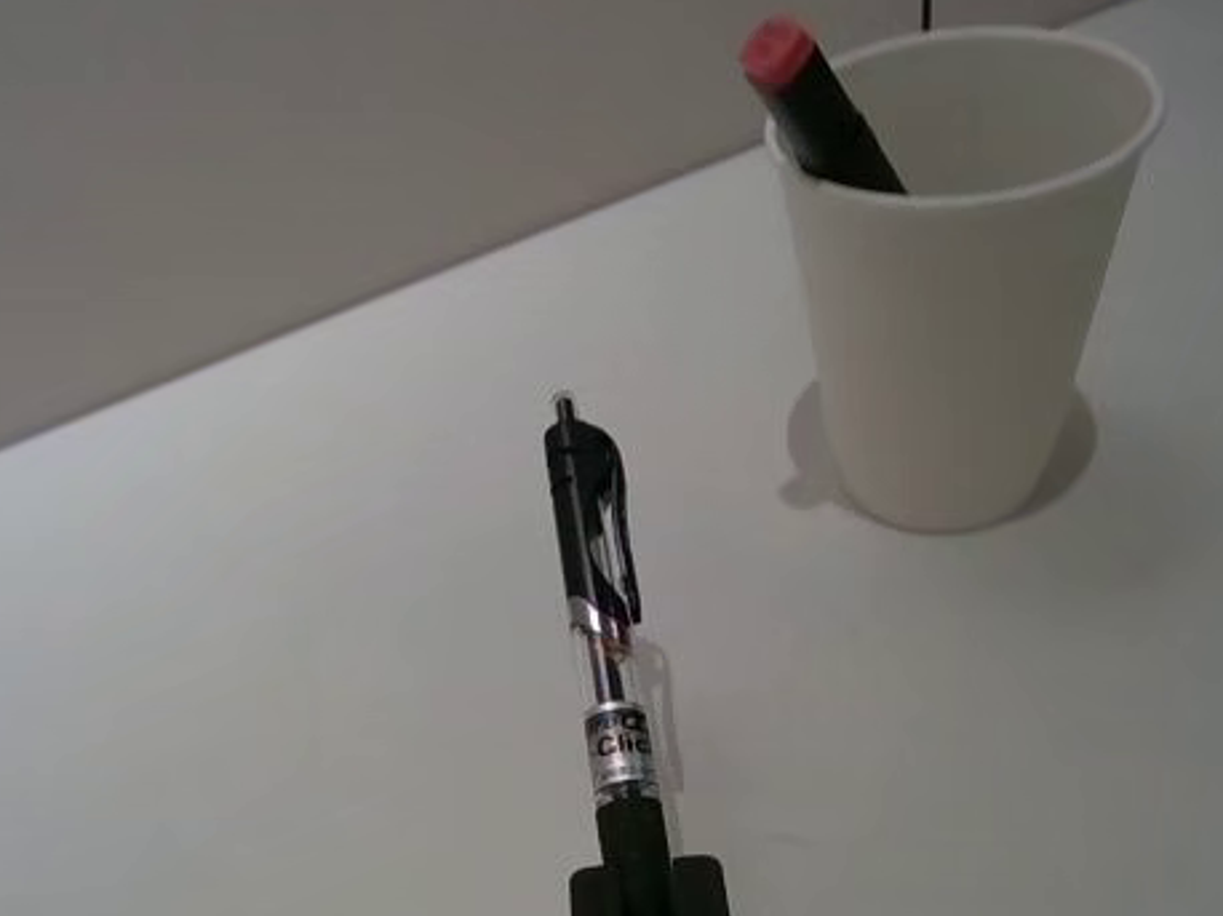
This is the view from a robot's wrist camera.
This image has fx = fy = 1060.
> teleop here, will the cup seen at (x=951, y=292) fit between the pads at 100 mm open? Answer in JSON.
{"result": true}
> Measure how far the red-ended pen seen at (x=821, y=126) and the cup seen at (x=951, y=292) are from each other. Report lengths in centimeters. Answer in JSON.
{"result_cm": 5.0}
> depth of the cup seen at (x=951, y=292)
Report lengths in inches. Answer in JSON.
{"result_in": 9.8}
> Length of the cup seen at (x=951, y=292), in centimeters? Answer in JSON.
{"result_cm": 13.0}
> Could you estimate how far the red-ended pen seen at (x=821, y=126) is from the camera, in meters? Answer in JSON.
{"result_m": 0.242}
